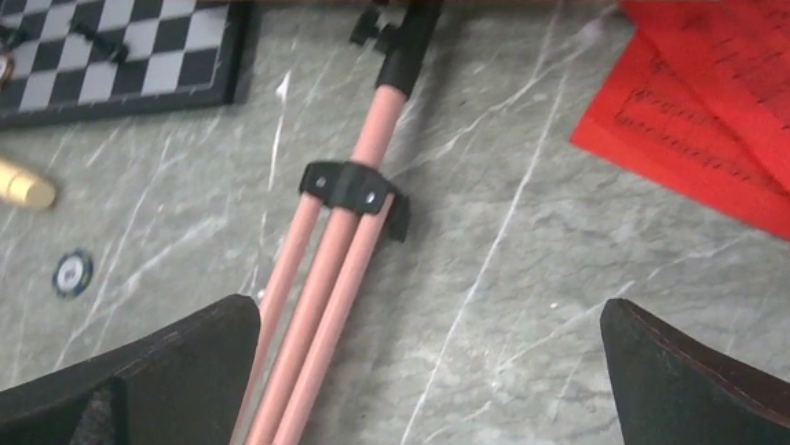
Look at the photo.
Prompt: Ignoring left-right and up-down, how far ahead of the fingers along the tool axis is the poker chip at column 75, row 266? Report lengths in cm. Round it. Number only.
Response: 21

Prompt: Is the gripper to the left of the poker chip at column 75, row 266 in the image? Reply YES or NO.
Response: NO

